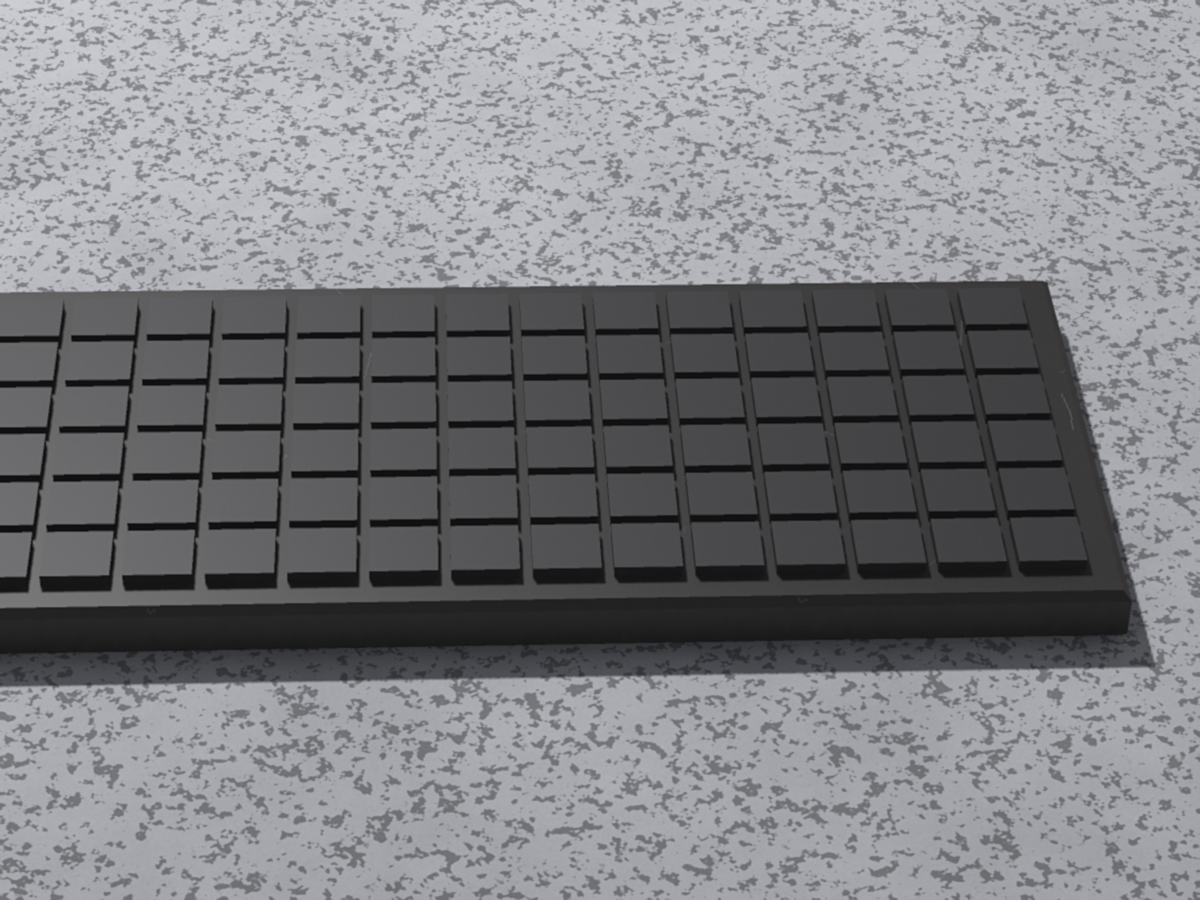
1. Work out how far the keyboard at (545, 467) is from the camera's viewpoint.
About 81.2 centimeters.
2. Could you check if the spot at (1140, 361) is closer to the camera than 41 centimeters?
No.
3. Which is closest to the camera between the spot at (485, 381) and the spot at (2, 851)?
The spot at (2, 851).
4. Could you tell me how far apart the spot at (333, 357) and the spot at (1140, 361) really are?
About 21.1 centimeters.
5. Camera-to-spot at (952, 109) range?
About 97.6 centimeters.
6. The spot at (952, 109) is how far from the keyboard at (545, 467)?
About 22.6 centimeters.
